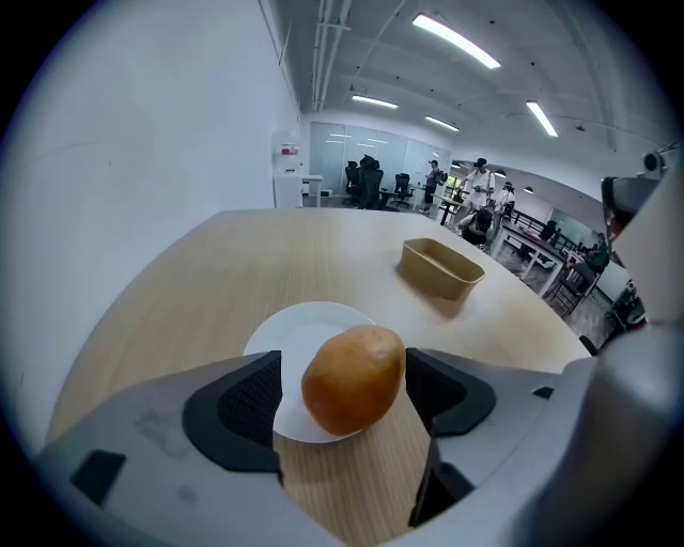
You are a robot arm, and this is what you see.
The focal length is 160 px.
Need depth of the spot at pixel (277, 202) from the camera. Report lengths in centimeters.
154.6 cm
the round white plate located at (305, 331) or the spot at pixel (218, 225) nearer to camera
the round white plate located at (305, 331)
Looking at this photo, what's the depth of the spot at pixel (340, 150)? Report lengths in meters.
3.903 m
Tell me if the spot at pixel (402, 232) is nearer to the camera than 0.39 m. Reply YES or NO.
NO
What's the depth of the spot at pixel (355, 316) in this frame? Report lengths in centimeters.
20.0 cm
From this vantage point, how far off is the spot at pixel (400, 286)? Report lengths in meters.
0.266 m
